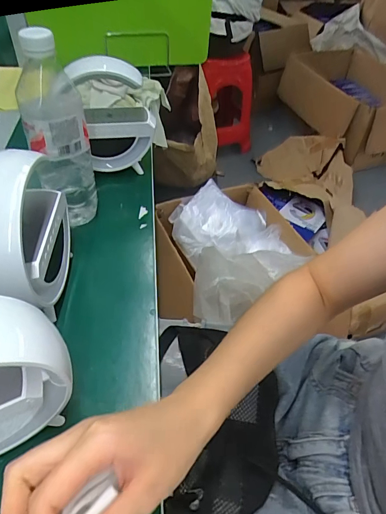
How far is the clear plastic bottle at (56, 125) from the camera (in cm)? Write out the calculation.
Edge pixels: (30, 27), (77, 227)
Real size ≈ 24.5 cm
Apparent size = sqrt((77 - 30)^2 + (227 - 27)^2) = 205 px
Focal length ≈ 360 px
Depth = focal length * real size / apparent size = 360 * 24.5 / 205 = 43.0 cm
